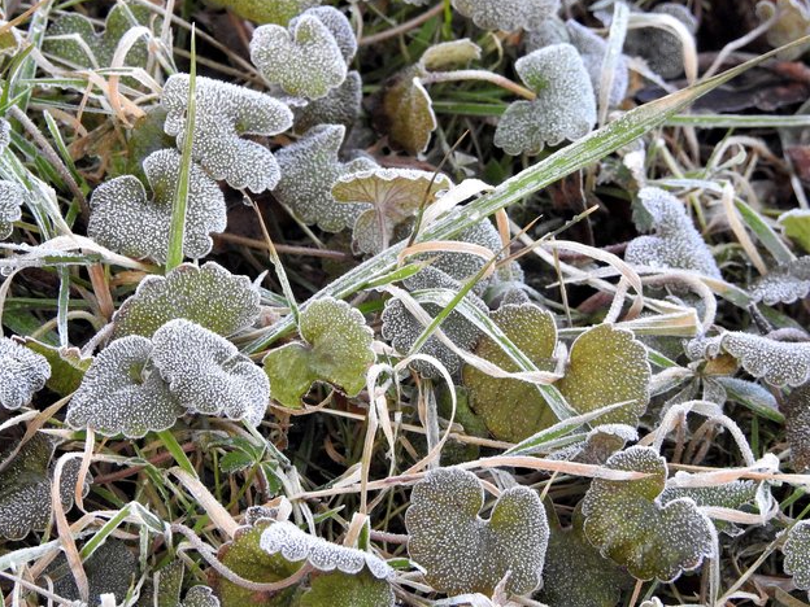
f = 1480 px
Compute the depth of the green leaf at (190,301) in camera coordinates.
Roughly 10.3 in
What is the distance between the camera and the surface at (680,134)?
Roughly 13.1 in
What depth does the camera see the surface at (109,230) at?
Roughly 10.5 in
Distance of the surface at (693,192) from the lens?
Roughly 12.4 in
